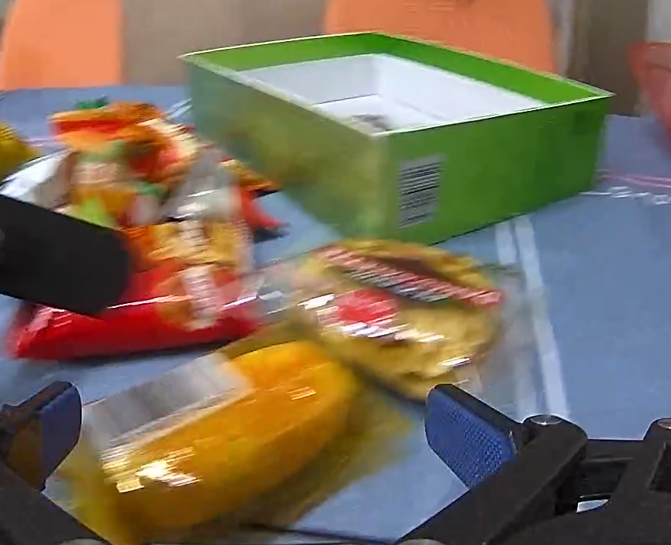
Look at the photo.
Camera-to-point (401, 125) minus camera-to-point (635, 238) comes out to 0.166 metres.
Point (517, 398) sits 0.200 metres from the camera.
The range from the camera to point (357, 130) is 0.258 metres.
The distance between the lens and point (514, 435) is 0.094 metres.
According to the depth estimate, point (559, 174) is 0.327 metres from the camera.
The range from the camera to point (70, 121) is 0.265 metres.
